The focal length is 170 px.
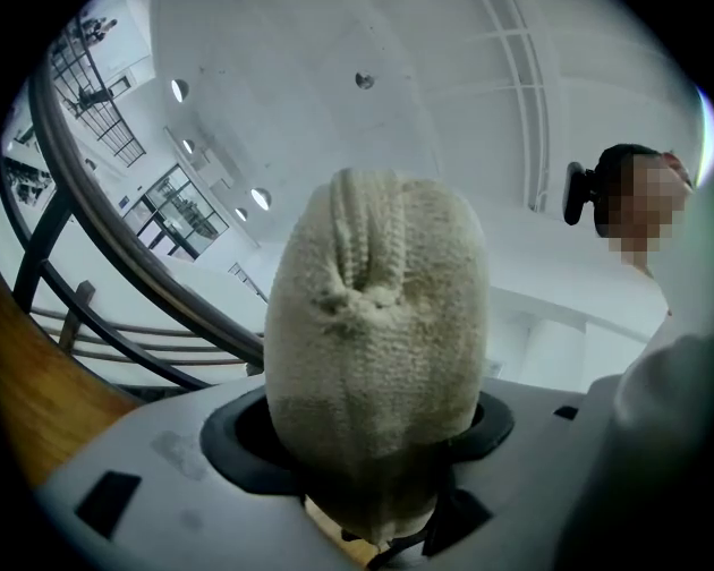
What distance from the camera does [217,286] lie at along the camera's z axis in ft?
4.736

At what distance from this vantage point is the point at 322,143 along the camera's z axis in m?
2.419

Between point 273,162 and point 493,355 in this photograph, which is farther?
point 273,162

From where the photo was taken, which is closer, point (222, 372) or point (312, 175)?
point (222, 372)

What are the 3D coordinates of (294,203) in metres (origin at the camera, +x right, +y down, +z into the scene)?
(-1.617, -2.112, 4.026)

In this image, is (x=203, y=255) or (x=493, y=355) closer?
(x=493, y=355)

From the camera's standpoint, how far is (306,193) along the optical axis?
356.1cm

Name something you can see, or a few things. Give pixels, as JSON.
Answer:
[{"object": "case", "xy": [377, 334]}]

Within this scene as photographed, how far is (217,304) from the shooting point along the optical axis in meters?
1.424

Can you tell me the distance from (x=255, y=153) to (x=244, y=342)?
15.987ft

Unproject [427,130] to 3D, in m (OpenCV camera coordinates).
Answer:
(0.854, -1.884, 1.570)

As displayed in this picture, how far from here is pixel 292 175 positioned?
3.311 meters

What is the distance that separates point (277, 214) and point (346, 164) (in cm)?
296.6

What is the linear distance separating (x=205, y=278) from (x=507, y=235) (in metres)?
2.956

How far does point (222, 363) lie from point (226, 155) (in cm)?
554.2

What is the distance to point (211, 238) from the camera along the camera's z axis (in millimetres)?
4676

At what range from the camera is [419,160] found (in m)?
1.936

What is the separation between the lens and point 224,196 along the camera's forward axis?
4618 millimetres
